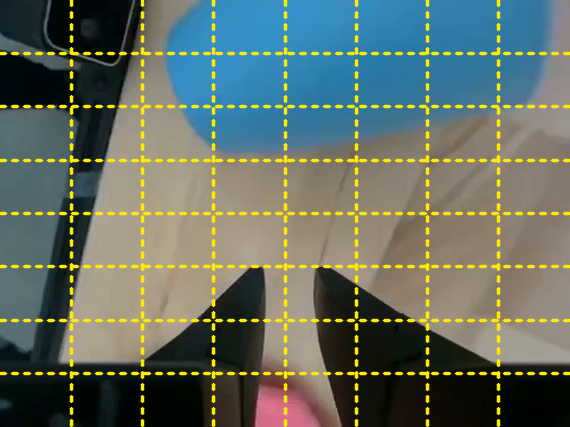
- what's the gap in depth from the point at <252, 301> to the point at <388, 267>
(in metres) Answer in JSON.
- {"result_m": 0.096}
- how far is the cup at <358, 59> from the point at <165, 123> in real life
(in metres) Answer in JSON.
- {"result_m": 0.114}
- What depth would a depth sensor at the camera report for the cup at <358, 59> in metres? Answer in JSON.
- {"result_m": 0.103}
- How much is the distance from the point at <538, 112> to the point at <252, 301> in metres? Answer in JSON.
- {"result_m": 0.141}
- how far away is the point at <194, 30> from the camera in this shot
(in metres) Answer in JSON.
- {"result_m": 0.119}
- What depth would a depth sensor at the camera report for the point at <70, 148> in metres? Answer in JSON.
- {"result_m": 0.200}
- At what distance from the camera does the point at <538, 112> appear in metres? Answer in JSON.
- {"result_m": 0.156}
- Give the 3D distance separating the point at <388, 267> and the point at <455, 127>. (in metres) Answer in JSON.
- {"result_m": 0.065}
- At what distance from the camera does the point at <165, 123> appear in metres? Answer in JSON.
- {"result_m": 0.186}
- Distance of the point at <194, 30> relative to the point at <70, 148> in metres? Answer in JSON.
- {"result_m": 0.121}
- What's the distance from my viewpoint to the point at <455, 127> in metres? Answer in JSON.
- {"result_m": 0.163}
